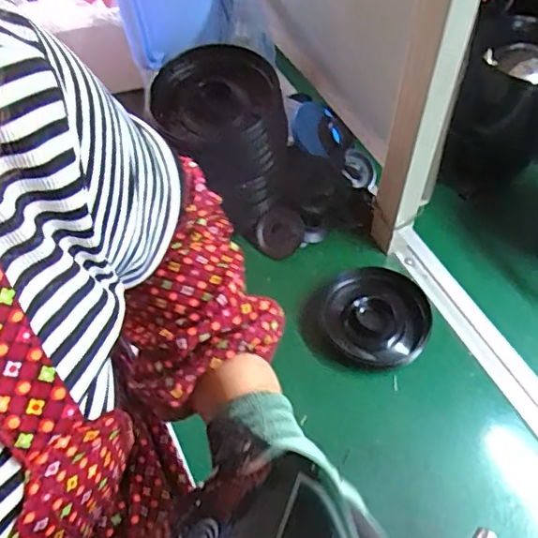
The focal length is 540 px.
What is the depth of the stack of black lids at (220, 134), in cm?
64.4
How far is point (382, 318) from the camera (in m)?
0.593
